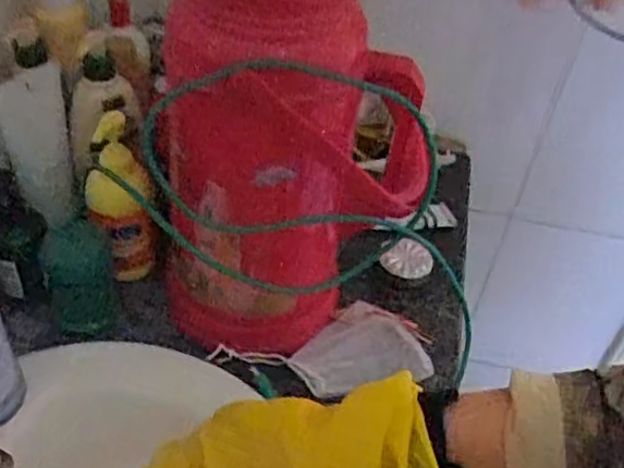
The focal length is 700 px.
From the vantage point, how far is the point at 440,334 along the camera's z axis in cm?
66.5

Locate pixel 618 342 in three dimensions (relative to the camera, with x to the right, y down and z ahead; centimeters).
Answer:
(46.6, 16.5, 107.9)

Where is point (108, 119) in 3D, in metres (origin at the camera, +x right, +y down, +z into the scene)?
(-0.170, -0.096, 0.575)

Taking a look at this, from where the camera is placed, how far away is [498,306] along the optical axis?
1073mm

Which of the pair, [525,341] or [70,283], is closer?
[70,283]

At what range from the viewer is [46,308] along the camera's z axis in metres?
0.620

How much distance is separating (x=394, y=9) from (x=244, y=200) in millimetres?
457

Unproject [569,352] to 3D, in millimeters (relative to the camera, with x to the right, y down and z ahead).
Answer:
(400, 184, 1100)

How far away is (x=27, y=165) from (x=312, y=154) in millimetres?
275

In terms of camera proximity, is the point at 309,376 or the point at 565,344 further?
the point at 565,344

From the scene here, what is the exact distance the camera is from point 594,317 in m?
1.054

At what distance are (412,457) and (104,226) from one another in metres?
0.386

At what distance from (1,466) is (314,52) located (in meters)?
0.323

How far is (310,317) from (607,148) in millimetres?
500

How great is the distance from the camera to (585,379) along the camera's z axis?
37.8cm

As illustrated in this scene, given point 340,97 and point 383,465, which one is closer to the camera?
point 383,465

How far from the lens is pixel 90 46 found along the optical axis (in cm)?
64.5

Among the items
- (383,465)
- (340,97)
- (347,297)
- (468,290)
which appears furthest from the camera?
(468,290)

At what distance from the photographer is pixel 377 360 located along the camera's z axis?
0.637 meters

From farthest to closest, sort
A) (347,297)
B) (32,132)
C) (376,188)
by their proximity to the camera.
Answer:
1. (347,297)
2. (32,132)
3. (376,188)

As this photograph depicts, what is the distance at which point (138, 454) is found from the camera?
1.953ft

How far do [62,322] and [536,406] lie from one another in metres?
0.428

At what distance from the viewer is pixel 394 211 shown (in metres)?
0.518
